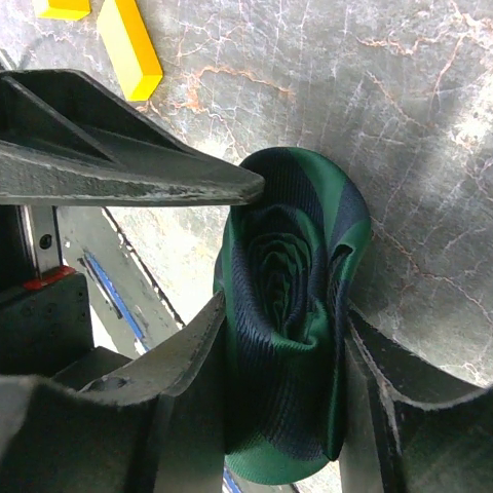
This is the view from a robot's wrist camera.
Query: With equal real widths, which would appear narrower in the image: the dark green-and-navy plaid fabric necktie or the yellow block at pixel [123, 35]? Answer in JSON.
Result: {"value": "the yellow block"}
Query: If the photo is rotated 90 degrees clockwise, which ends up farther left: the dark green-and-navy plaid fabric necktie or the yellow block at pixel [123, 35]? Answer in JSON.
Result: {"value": "the dark green-and-navy plaid fabric necktie"}
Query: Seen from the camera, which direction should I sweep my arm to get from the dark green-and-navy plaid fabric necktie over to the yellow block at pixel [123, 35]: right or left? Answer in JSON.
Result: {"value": "left"}
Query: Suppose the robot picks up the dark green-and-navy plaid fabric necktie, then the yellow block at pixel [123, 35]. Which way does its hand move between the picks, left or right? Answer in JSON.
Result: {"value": "left"}
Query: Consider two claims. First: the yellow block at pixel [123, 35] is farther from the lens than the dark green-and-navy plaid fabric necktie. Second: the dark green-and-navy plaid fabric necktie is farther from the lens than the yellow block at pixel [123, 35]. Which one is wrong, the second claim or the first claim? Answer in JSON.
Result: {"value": "the second claim"}
